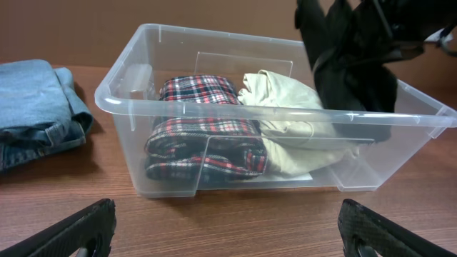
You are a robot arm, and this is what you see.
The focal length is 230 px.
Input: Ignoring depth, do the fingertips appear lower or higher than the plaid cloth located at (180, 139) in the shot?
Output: lower
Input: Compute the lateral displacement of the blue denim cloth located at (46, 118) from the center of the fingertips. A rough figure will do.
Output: left: 20 cm
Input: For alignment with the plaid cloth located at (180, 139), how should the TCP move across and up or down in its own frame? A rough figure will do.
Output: left: 5 cm and down: 3 cm
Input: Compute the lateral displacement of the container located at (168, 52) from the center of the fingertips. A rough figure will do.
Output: left: 11 cm
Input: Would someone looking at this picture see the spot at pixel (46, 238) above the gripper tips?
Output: no
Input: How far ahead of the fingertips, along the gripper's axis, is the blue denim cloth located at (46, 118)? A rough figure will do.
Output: approximately 16 cm
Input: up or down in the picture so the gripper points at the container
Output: up
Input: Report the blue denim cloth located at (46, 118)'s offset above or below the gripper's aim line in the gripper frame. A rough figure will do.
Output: down: 3 cm
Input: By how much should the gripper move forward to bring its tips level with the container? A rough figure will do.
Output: approximately 36 cm
